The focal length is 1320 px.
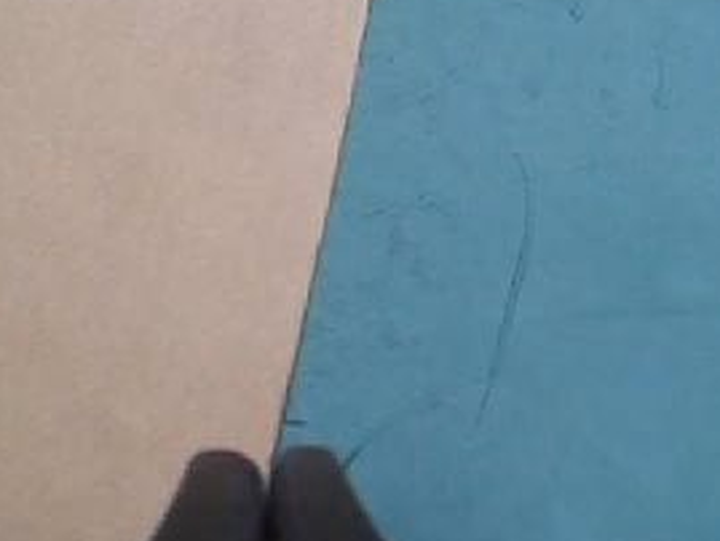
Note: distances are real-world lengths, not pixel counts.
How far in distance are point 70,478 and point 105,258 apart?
3.9cm

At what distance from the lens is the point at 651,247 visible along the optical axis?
25.2 cm

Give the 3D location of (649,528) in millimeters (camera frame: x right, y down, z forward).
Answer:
(50, 45, 239)

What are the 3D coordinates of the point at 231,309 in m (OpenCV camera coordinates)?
(-0.023, 0.007, 0.238)

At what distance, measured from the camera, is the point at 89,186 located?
0.782 ft

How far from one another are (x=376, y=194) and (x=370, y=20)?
0.117 feet

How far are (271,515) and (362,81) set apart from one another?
0.529 ft

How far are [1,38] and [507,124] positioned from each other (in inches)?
3.84

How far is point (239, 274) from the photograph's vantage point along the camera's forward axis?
239 mm

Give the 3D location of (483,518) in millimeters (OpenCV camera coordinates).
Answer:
(21, 43, 238)

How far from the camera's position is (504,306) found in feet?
0.811

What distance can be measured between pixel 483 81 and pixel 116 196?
0.074 m

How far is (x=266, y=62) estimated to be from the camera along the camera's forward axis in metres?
0.249

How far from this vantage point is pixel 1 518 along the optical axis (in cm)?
22.5

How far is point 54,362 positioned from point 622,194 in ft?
0.360

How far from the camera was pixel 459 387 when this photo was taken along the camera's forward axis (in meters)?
0.243

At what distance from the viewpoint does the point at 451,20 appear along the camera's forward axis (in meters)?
0.260

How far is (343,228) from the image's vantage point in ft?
0.815
